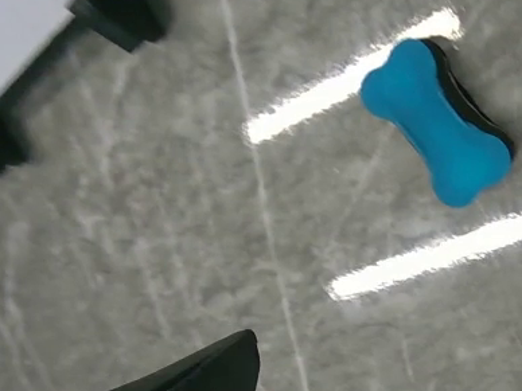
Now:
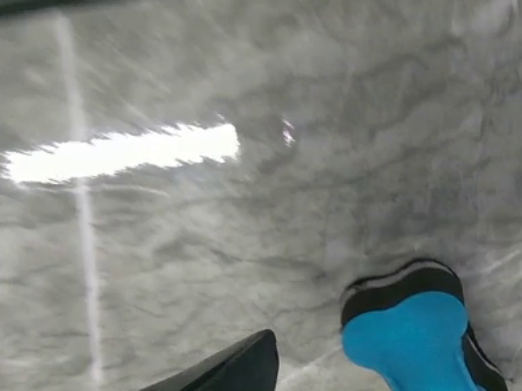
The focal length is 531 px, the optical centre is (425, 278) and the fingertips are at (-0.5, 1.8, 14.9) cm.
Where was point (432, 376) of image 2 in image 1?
[427, 114]
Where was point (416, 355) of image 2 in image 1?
[410, 97]
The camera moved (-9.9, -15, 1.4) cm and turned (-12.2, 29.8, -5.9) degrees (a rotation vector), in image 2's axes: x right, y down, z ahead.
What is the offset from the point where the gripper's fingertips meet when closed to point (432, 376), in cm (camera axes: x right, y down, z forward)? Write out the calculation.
In image 1: (427, 114)
Lens distortion: small
Without the rotation = (427, 114) rotated by (12.2, -29.8, 5.9) degrees = (136, -75)
Shift in y = -75 − 376 = -451 px
Pixels from centre = -75 − 278 = -353 px
Depth = (focal length × move down − pixels from centre × move ahead) / shift = (531 × (-15) − (-353) × 1.4) / (-451) = (-7965 − (-494.2)) / (-451) = -7470.8 / (-451) = 16.6 cm
Right of the camera = (x − centre x) × depth / focal length = (432 − 425) × 16.6 / 531 = 0.2 cm
Down from the camera = (y − centre y) × depth / focal length = (376 − 278) × 16.6 / 531 = 3.1 cm
Offset = (right, down, depth) − fingertips = (0.2, 3.1, 16.6) − (-0.5, 1.8, 14.9) = (0.7, 1.3, 1.7) cm
If I closed now, would that point be between the fingertips? no
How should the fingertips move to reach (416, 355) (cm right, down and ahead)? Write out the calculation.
In image 1: (410, 97)
Lens distortion: small
Without the rotation = (410, 97) rotated by (12.2, -29.8, 5.9) degrees = (113, -107)
Shift in y = -107 − 355 = -462 px
Pixels from centre = -107 − 278 = -385 px
Depth = (focal length × move down − pixels from centre × move ahead) / shift = (531 × (-15) − (-385) × 1.4) / (-462) = (-7965 − (-539)) / (-462) = -7426 / (-462) = 16.1 cm
Right of the camera = (x − centre x) × depth / focal length = (416 − 425) × 16.1 / 531 = -0.3 cm
Down from the camera = (y − centre y) × depth / focal length = (355 − 278) × 16.1 / 531 = 2.3 cm
Offset = (right, down, depth) − fingertips = (-0.3, 2.3, 16.1) − (-0.5, 1.8, 14.9) = (0.2, 0.5, 1.2) cm
If I closed now, would that point be between the fingertips? maybe
